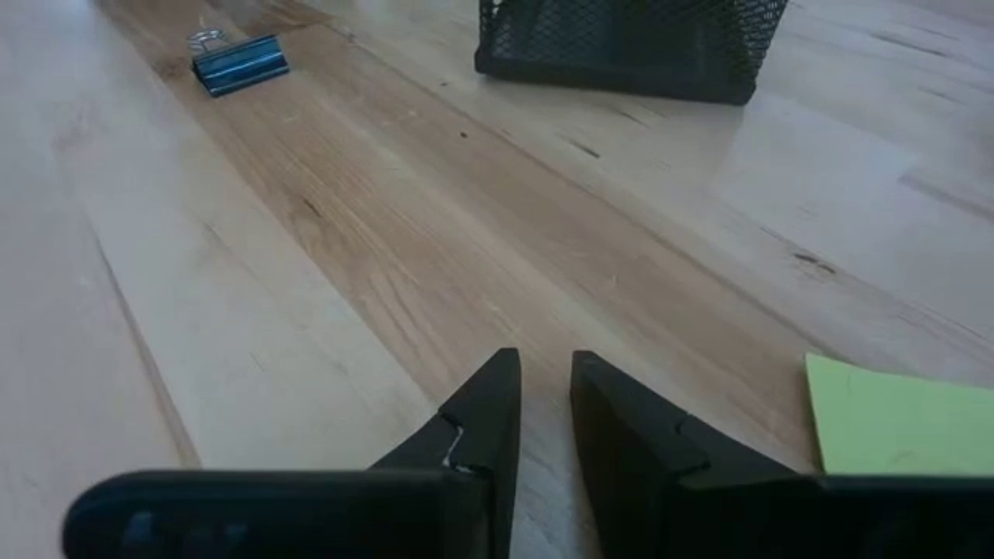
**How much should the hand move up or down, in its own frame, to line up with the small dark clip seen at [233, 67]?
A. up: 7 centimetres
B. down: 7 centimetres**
A

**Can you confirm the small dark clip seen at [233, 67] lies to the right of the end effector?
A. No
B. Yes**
A

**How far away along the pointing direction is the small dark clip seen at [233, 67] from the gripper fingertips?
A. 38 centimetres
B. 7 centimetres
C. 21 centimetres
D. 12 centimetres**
D

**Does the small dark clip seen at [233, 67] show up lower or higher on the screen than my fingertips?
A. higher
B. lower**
A

